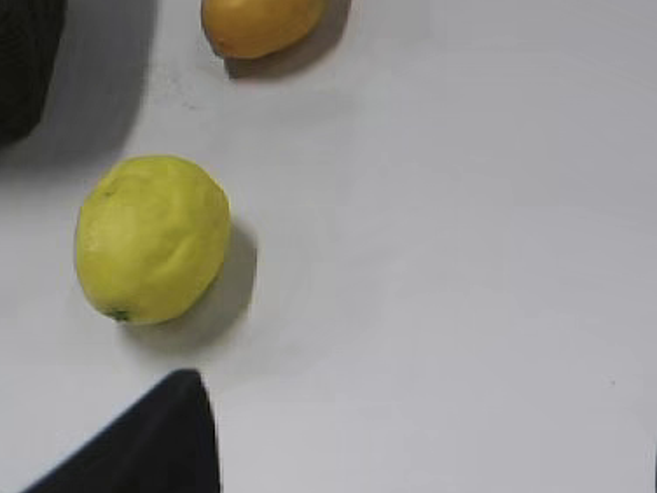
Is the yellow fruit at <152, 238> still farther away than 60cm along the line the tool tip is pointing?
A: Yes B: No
B
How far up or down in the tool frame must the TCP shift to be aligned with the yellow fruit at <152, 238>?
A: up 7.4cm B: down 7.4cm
B
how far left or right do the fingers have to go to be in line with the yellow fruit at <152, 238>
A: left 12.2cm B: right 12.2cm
A
